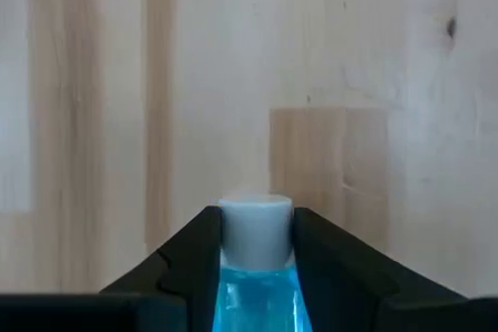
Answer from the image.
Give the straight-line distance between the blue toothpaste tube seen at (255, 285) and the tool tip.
about 19 millimeters

